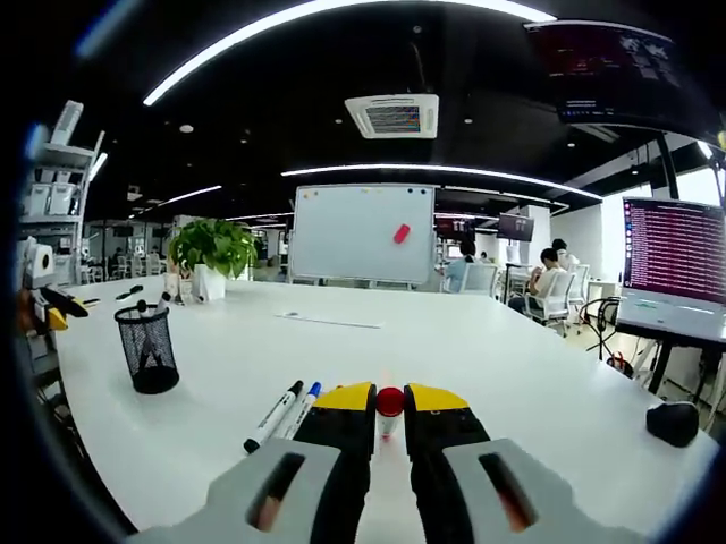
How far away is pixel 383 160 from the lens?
3885mm

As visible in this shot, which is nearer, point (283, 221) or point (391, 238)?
point (391, 238)

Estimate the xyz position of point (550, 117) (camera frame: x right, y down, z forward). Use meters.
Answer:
(2.161, -2.034, 1.942)

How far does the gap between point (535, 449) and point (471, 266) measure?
2611mm

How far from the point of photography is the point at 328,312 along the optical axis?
676mm

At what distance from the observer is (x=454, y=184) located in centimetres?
503.2

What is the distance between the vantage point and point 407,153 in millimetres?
3613

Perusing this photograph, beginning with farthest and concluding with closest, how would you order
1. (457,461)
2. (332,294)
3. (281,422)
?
(332,294) > (281,422) > (457,461)

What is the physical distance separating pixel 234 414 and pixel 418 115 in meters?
2.798

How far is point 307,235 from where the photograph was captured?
1486 millimetres

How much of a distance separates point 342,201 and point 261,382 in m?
1.325

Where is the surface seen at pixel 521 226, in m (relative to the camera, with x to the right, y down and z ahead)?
(2.061, -0.743, 3.037)

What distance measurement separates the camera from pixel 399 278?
1426 mm

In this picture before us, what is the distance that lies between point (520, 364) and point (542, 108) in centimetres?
314.4

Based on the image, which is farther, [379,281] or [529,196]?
[529,196]

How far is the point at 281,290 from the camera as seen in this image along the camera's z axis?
3.337ft

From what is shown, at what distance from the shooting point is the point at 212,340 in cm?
37.1

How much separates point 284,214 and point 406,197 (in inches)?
166.02

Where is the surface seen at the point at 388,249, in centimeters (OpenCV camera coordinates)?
(4.4, -15.8, 141.8)

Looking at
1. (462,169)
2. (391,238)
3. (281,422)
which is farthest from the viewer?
(462,169)

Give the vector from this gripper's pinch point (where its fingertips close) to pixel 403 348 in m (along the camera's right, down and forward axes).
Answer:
(0.030, 0.079, 0.302)

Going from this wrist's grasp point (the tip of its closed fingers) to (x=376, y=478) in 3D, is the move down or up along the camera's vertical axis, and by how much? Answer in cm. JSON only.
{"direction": "down", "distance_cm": 10.2}

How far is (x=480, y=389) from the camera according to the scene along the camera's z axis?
27.6cm

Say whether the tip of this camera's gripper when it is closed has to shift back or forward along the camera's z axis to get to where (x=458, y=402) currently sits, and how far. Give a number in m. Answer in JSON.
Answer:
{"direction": "back", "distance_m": 0.044}

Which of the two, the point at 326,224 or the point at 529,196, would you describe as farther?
the point at 529,196

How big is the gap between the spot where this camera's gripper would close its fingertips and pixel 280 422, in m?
0.158

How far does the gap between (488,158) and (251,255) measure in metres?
4.071
